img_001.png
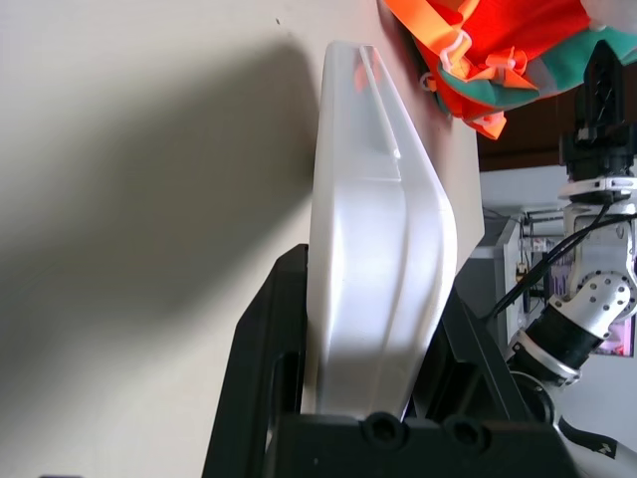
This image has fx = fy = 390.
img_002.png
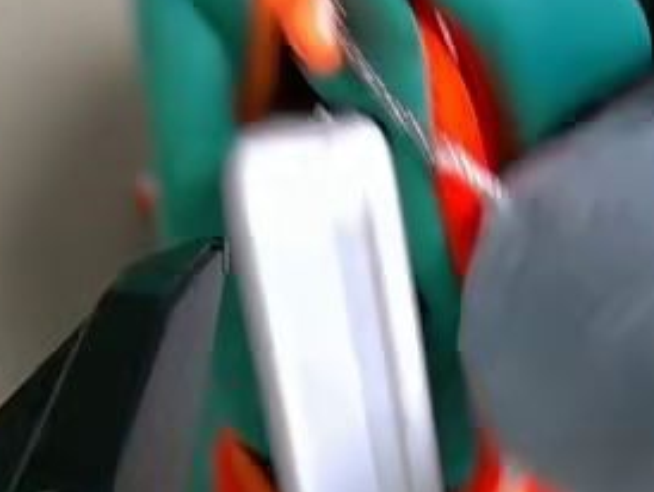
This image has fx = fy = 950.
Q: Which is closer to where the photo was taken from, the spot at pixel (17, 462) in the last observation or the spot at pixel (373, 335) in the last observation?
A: spot at pixel (17, 462) in the last observation
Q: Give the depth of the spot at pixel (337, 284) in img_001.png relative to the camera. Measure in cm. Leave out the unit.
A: 7.8
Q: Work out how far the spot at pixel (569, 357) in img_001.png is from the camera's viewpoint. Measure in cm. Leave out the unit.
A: 43.8
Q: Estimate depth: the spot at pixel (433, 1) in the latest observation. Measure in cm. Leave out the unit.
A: 18.1
